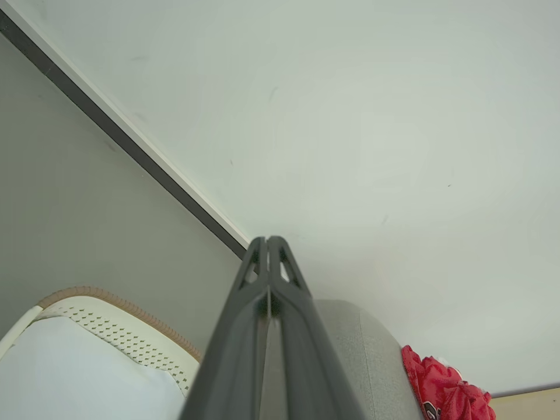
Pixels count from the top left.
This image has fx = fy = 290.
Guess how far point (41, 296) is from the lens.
It's 404 mm away.

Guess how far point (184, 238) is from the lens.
It's 728 mm away.

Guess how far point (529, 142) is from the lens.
It's 623 mm away.

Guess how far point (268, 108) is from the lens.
It's 607 mm away.

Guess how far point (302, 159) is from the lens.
It's 675 mm away.

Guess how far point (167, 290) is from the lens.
It's 613 mm away.

